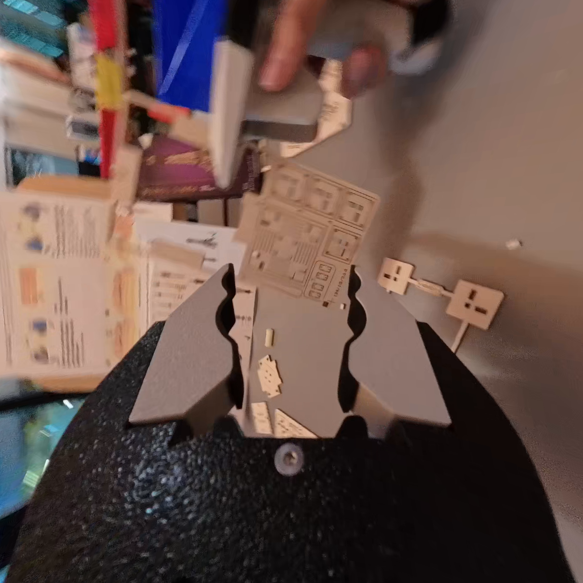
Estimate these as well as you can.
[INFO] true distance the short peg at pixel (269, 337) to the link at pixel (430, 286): 23 centimeters
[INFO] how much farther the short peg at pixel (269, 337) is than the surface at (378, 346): 27 centimeters
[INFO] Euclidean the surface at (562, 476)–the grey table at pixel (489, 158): 19 centimeters
